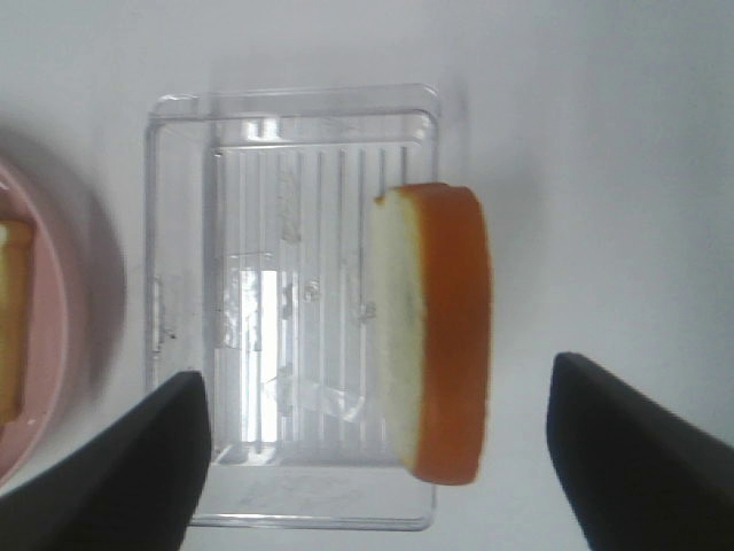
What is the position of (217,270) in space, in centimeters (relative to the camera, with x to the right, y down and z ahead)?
(-8.0, 0.9, 30.7)

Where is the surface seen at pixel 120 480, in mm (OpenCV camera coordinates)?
(-35, 32, 81)

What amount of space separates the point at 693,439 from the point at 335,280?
22.6 centimetres

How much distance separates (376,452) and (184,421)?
21.4 cm

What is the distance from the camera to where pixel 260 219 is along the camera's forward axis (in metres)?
0.30

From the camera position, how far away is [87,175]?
31.4 cm

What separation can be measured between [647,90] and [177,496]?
10.83 inches

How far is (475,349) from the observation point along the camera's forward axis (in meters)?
0.16

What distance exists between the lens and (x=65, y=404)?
30.8 centimetres

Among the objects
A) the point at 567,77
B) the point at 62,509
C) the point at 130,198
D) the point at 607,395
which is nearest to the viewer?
the point at 62,509

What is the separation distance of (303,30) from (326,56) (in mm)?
18

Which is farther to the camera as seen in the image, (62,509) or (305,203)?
(305,203)

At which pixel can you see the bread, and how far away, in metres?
(430,334), 0.162 metres

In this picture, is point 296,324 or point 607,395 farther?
point 296,324

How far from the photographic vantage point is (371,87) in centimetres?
29.8

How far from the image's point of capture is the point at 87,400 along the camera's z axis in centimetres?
31.8

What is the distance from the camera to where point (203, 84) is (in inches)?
12.06

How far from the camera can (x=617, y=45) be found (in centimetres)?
28.2
